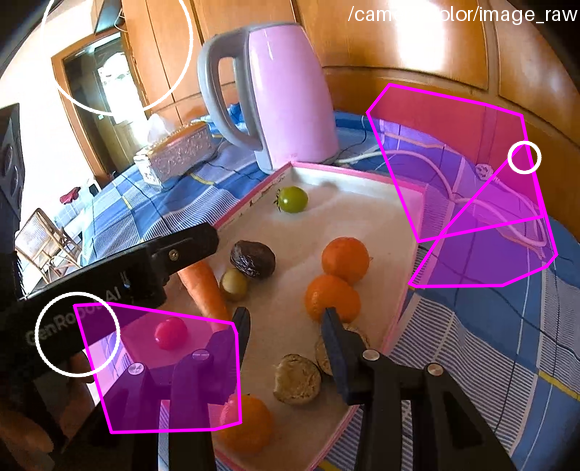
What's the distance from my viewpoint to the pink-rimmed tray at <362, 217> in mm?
228
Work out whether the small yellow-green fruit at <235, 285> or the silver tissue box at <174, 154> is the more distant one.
silver tissue box
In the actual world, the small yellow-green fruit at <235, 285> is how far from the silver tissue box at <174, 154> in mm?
358
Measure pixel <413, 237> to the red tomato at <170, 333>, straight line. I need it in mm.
231
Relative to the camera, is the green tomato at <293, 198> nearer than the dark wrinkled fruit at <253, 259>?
no
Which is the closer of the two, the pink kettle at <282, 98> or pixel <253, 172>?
pink kettle at <282, 98>
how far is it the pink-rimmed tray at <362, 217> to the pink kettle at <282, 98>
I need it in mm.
182
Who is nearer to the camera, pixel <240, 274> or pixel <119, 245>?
pixel <240, 274>
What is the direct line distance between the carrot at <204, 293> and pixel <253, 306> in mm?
41
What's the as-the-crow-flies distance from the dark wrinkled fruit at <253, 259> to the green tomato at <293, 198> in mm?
92
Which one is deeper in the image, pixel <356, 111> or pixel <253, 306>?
pixel <356, 111>
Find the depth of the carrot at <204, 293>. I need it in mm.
164
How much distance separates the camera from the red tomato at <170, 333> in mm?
149
